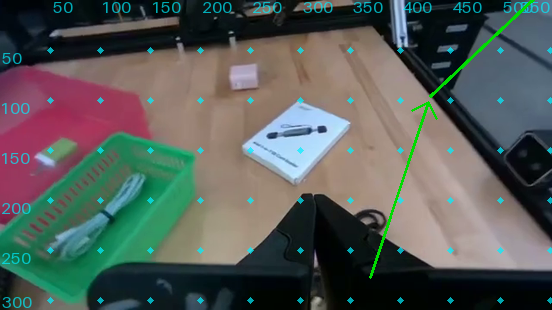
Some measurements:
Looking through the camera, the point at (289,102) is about 42.5 centimeters away.
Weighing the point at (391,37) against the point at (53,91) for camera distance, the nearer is the point at (53,91).
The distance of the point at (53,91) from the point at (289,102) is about 36.1 centimeters.
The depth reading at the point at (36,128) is 42.0 centimeters.
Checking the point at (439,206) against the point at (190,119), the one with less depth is the point at (439,206).
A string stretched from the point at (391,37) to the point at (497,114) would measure 152.8 centimeters.
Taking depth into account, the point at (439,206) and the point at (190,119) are 34.1 centimeters apart.
